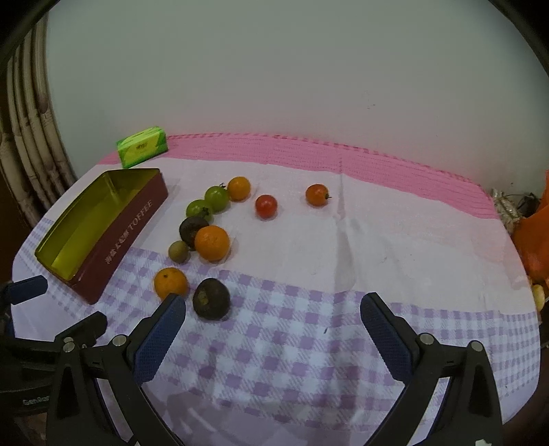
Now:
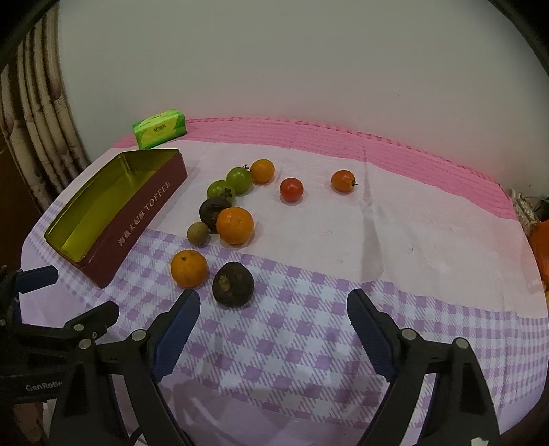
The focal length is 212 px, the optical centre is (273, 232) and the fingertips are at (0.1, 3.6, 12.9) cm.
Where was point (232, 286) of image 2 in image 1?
[210, 301]
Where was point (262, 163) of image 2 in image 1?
[238, 180]
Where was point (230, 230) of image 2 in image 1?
[207, 248]
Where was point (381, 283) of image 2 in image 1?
[353, 293]
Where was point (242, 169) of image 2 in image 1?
[219, 188]
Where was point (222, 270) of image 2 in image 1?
[201, 286]
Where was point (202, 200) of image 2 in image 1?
[181, 219]
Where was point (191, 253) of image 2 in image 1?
[173, 270]
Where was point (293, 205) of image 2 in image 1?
[268, 221]
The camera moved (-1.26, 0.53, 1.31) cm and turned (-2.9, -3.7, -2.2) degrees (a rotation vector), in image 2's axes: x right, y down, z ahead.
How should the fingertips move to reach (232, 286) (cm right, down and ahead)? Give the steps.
Match in image 1: (210, 301)
Lens distortion: small
Corrected for the turn = (210, 301) rotated by (2.9, 3.7, 2.2) degrees = (223, 286)
Parallax in x = 223 - 232 = -9 px, too small to triangulate
Estimated depth: about 17.1 cm
Right of the camera: about -3.4 cm
Down from the camera: about 4.5 cm
From the fingertips = (right, down, depth) - fingertips = (-3.4, 4.5, 17.1) - (0.1, 3.6, 12.9) = (-3.5, 0.9, 4.2) cm
Between the fingers? no
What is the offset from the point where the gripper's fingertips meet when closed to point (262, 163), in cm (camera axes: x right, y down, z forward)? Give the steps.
Match in image 1: (238, 180)
Lens distortion: small
Corrected for the turn = (238, 180) rotated by (2.9, 3.7, 2.2) degrees = (254, 168)
Parallax in x = 254 - 262 = -8 px, too small to triangulate
Estimated depth: about 28.7 cm
Right of the camera: about -1.5 cm
Down from the camera: about -9.8 cm
From the fingertips = (right, down, depth) - fingertips = (-1.5, -9.8, 28.7) - (0.1, 3.6, 12.9) = (-1.6, -13.4, 15.8) cm
Between the fingers? no
